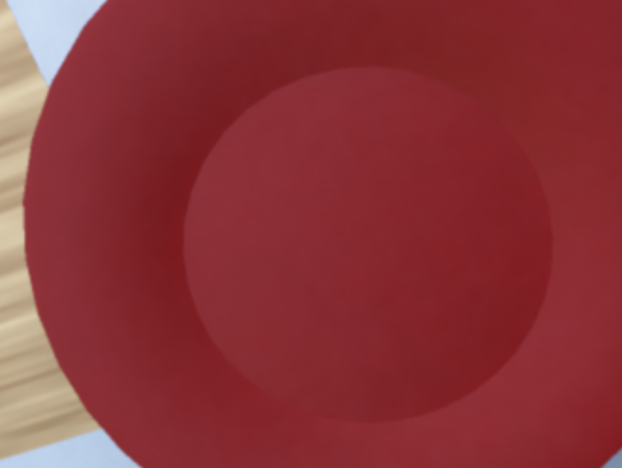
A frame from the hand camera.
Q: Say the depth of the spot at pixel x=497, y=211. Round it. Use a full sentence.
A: The camera sees the spot at pixel x=497, y=211 at a depth of 21 centimetres.
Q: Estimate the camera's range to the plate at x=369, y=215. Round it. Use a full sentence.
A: Looking through the camera, the plate at x=369, y=215 is about 21 centimetres away.
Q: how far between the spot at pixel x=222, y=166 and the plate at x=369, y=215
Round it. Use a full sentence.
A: The 3D distance between the spot at pixel x=222, y=166 and the plate at x=369, y=215 comes to 5 centimetres.
